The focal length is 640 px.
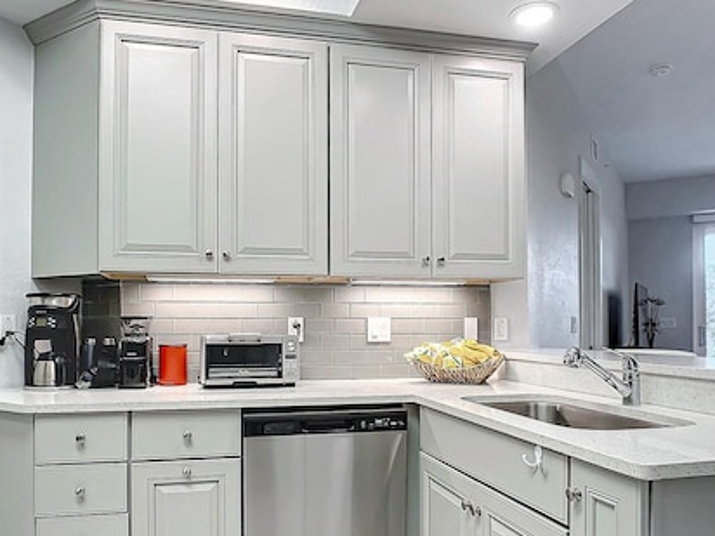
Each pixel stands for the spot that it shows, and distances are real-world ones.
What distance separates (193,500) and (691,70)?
3456mm

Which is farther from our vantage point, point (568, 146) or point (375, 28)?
point (568, 146)

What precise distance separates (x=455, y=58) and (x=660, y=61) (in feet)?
4.68

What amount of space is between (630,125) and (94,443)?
3.83m

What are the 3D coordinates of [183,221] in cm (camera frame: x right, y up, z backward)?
(-69, 18, -249)

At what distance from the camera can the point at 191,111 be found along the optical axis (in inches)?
99.8

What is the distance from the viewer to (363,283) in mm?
3005

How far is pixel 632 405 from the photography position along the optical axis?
2.05 m

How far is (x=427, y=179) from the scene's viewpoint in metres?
2.79

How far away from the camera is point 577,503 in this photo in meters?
1.41

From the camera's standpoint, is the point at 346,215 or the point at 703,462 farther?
the point at 346,215

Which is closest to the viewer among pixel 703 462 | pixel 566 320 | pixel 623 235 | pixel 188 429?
pixel 703 462

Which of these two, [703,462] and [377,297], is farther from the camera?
[377,297]

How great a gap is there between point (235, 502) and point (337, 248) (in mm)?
1088

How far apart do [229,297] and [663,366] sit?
1759 mm

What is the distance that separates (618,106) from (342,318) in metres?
2.36

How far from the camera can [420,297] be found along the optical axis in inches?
123

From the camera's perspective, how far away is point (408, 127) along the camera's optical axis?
110 inches

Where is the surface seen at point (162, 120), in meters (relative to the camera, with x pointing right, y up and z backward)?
(-0.76, 0.57, -2.50)

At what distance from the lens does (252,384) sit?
8.33 ft

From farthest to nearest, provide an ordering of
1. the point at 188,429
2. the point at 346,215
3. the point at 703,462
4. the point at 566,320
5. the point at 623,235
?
the point at 623,235
the point at 566,320
the point at 346,215
the point at 188,429
the point at 703,462

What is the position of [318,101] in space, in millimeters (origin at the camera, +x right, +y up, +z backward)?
(-165, 679, -2685)

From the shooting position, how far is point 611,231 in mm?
4418
